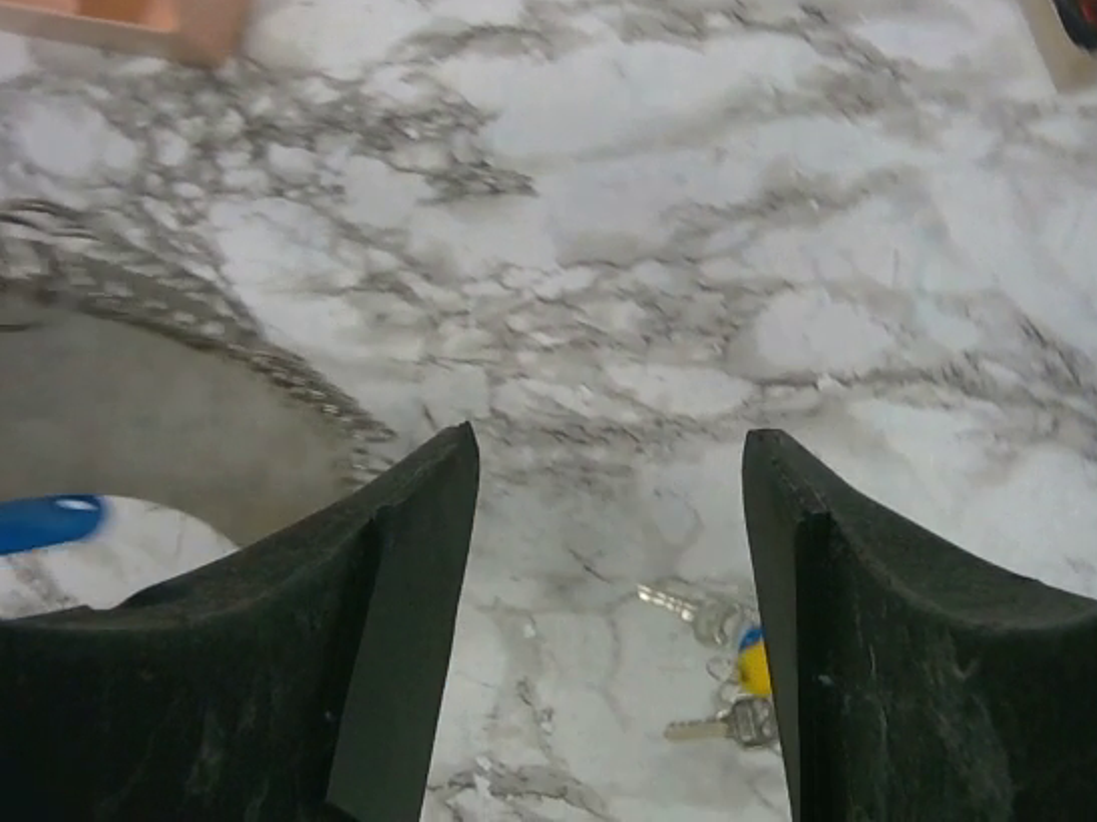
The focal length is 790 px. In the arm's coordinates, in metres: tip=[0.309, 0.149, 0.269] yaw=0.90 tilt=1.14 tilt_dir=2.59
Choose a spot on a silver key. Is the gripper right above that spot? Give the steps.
Silver key: pixel (747, 722)
Where the gripper would land: (749, 501)
Offset right in the picture ≈ -0.005 m
Offset up in the picture ≈ -0.101 m
Picture right, in the arm's axes = (cos(yaw), sin(yaw)) = (cos(0.90), sin(0.90)) = (0.622, 0.783)
Picture up, in the arm's axes = (-sin(yaw), cos(yaw)) = (-0.783, 0.622)
Move = offset right * picture right + offset up * picture up = -0.005 * (0.622, 0.783) + (-0.101) * (-0.783, 0.622) = (0.076, -0.067) m
New position = tip + move = (0.309, 0.149) + (0.076, -0.067) = (0.385, 0.082) m
Length of the move = sqrt(0.076^2 + (-0.067)^2) = 0.101 m
Lined up (within 0.02 m)? 0.101 >= 0.02, so no
